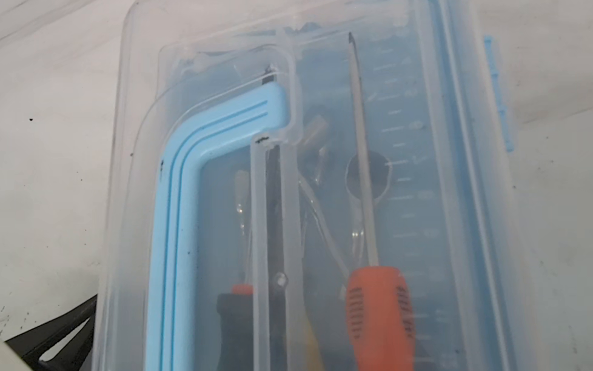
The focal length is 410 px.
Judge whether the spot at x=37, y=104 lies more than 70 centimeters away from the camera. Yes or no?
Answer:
no
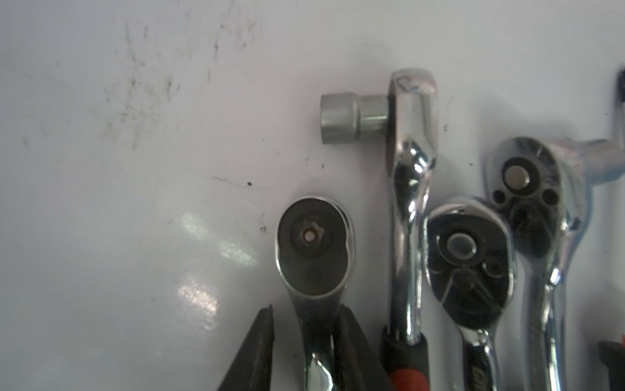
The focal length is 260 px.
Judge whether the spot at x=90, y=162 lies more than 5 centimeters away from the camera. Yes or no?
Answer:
yes
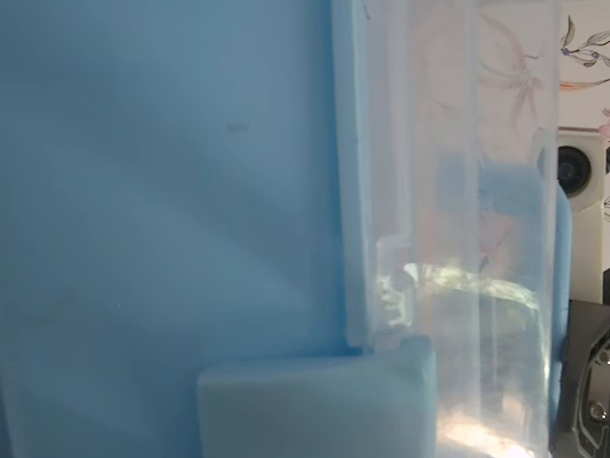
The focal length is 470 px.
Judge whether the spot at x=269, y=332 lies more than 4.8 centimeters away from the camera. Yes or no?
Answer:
yes
